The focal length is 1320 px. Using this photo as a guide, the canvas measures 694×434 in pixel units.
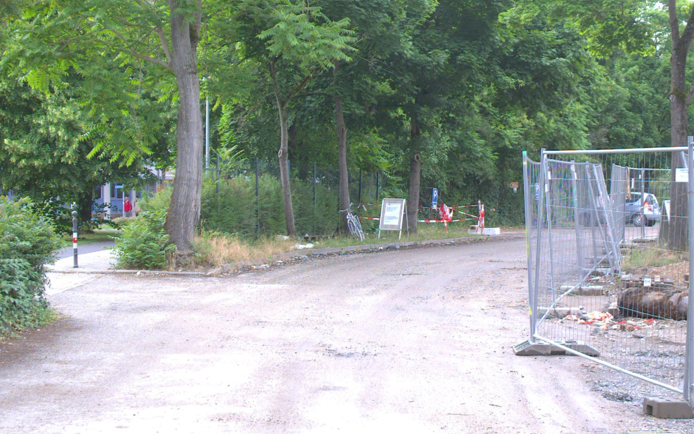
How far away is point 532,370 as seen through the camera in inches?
467

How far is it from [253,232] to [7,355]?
14.6 meters

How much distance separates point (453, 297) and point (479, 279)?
10.4 feet

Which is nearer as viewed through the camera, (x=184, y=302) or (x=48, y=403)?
(x=48, y=403)

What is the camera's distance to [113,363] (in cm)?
1163

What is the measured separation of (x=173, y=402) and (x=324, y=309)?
7.56m

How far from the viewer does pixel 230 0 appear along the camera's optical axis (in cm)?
2732

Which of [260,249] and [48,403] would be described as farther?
[260,249]

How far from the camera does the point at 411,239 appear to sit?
34069 mm

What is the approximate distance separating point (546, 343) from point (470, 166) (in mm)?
40157

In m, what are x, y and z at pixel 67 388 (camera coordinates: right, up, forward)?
(-2.16, -1.32, 10.23)

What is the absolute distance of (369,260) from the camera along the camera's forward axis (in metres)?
26.8

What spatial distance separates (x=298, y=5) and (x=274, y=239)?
497 cm

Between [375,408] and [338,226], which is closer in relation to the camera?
[375,408]

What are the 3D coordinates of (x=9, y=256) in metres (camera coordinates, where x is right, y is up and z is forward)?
(-3.59, -0.42, 14.07)

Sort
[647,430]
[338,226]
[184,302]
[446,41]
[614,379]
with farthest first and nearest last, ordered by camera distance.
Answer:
[338,226]
[446,41]
[184,302]
[614,379]
[647,430]

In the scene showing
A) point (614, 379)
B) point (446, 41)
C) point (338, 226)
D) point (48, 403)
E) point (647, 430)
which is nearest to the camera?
point (647, 430)

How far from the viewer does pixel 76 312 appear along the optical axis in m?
16.0

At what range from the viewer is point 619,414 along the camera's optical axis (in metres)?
9.56

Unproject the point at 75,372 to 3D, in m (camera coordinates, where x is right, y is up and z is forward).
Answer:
(-2.30, -1.31, 11.17)

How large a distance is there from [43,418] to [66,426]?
0.39m

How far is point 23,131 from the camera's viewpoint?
38576 mm

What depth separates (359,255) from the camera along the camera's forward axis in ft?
91.8
